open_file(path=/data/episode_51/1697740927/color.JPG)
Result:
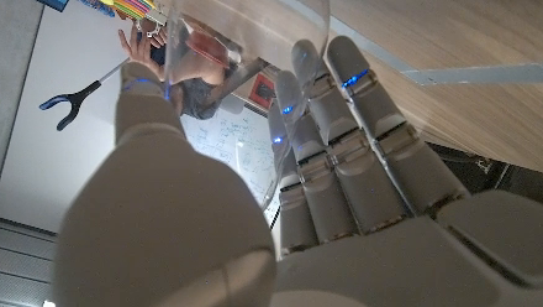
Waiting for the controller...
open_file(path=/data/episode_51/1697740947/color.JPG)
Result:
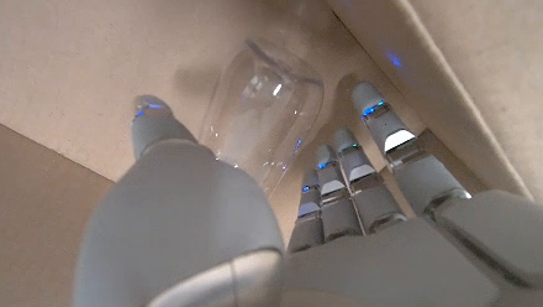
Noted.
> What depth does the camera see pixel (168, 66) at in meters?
around 0.19 m
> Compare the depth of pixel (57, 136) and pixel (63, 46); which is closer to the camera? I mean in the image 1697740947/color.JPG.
pixel (63, 46)
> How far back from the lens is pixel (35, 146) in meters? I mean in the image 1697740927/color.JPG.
around 1.92 m
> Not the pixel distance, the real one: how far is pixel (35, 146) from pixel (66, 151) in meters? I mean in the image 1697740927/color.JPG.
around 0.19 m
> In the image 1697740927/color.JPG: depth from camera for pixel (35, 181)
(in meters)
around 1.96 m
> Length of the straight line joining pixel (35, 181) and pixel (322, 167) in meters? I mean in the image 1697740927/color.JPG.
around 2.54 m
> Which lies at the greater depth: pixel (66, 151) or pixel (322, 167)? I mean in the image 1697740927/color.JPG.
pixel (66, 151)
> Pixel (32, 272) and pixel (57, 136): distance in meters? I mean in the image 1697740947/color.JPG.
around 0.10 m
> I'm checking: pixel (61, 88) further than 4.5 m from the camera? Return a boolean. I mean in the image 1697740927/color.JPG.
false
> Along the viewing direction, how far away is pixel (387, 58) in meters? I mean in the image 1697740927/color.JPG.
around 0.20 m
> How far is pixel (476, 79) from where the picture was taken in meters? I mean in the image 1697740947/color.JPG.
around 0.07 m
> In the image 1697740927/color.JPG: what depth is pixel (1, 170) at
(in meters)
around 1.90 m
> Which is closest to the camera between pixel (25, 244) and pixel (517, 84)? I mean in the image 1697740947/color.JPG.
pixel (517, 84)
